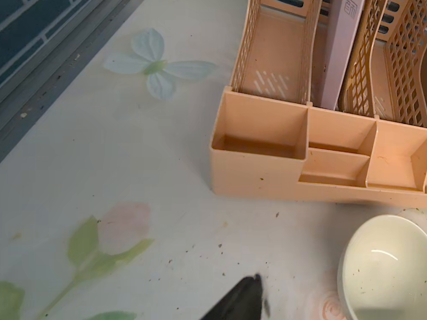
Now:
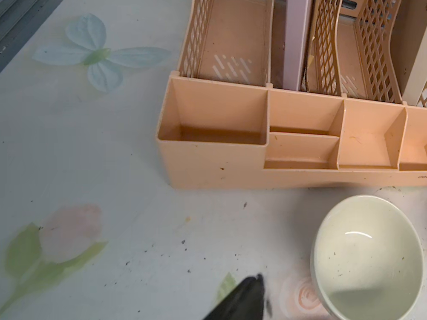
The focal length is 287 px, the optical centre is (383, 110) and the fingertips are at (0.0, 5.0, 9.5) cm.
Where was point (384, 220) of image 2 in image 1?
[409, 242]
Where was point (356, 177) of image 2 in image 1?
[383, 196]
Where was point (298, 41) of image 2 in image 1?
[342, 66]
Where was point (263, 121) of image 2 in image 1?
[301, 137]
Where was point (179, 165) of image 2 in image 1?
[224, 173]
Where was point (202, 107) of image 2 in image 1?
[247, 120]
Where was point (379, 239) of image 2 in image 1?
[402, 260]
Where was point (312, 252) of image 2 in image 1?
[340, 267]
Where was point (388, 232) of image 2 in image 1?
[411, 254]
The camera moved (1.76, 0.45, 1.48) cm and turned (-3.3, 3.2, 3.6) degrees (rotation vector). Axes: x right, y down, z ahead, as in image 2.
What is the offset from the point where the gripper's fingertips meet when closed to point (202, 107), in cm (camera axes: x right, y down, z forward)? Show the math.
Same point in image 1: (247, 120)
Lens distortion: small
Without the rotation = (247, 120) rotated by (3.3, -3.2, -3.6) degrees = (227, 113)
Disparity in x = 227 - 202 = 25 px
Pixels from centre = 227 - 383 = -156 px
Depth = (focal length · move right - pixels from centre · move ahead) / disparity = (287 · 1.76 - (-156) · 1.48) / 25 = (505.12 - (-230.88)) / 25 = 736 / 25 = 29.4 cm
Right of the camera = (x - centre x) · depth / focal length = (202 - 383) · 29.4 / 287 = -18.5 cm
Down from the camera = (y - centre y) · depth / focal length = (107 - 110) · 29.4 / 287 = -0.3 cm
From the fingertips = (right, down, depth) - fingertips = (-18.5, -0.3, 29.4) - (0.0, 5.0, 9.5) = (-18.5, -5.3, 19.9) cm
Between the fingers? no
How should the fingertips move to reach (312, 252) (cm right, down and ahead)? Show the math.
Same point in image 1: (340, 267)
Lens distortion: small
Without the rotation = (340, 267) rotated by (3.3, -3.2, -3.6) degrees = (334, 250)
Disparity in x = 334 - 312 = 22 px
Pixels from centre = 334 - 383 = -49 px
Depth = (focal length · move right - pixels from centre · move ahead) / disparity = (287 · 1.76 - (-49) · 1.48) / 22 = (505.12 - (-72.52)) / 22 = 577.64 / 22 = 26.3 cm
Right of the camera ≈ -6.5 cm
Down from the camera ≈ 12.1 cm
From the fingertips = (right, down, depth) - fingertips = (-6.5, 12.1, 26.3) - (0.0, 5.0, 9.5) = (-6.5, 7.1, 16.8) cm
Between the fingers? no
